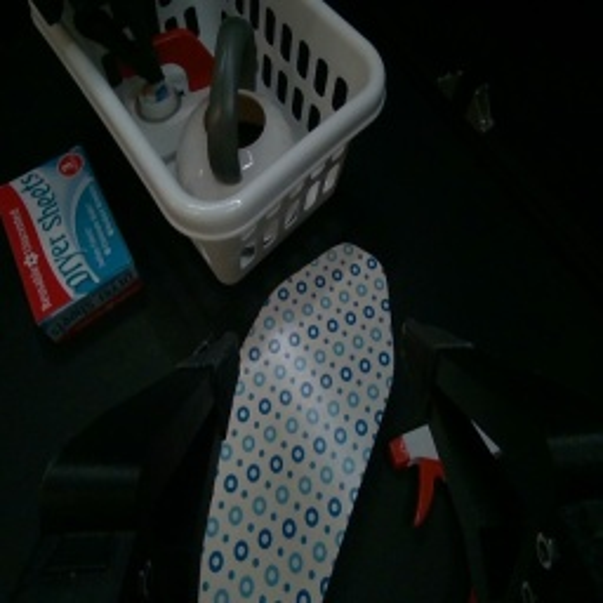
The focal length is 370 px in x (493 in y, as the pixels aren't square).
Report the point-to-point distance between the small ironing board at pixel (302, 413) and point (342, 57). Around 21.0 centimetres, point to point.
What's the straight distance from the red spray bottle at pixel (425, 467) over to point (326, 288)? Estimated: 12.1 centimetres.
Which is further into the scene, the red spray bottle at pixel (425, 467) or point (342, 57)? I think point (342, 57).
